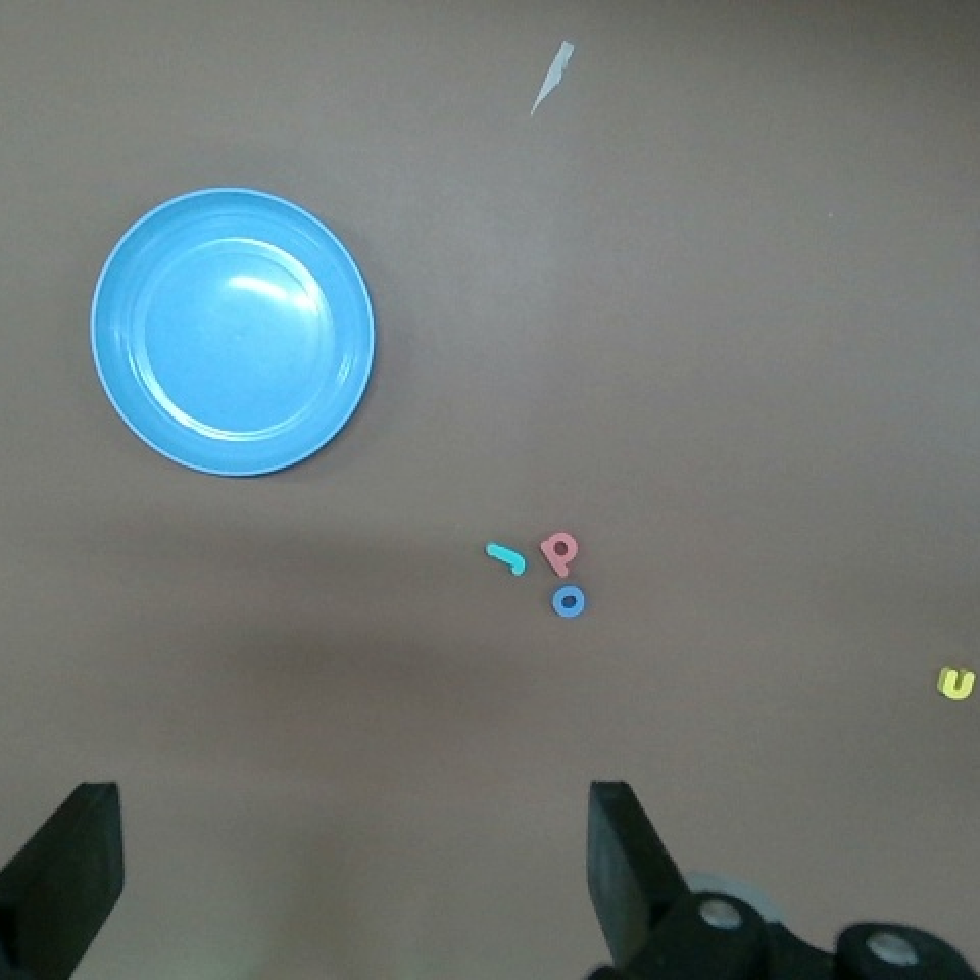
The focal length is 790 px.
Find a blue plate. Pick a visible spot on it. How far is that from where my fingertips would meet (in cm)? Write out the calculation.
Where the fingertips would meet: pixel (356, 798), depth ≈ 16.4 cm
Blue plate: pixel (229, 305), depth ≈ 57.4 cm
Forward = object depth - fingertip depth = 57.4 - 16.4 = 41.0 cm
Right of the fingertips ≈ -11.8 cm
Down from the fingertips ≈ -20.3 cm
Total distance = √(forward² + right² + down²) = √(41.0² + (-11.8)² + (-20.3)²) = 47.2 cm
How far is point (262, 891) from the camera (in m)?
0.65
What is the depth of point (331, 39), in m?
0.55
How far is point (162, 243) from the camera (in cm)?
56.0
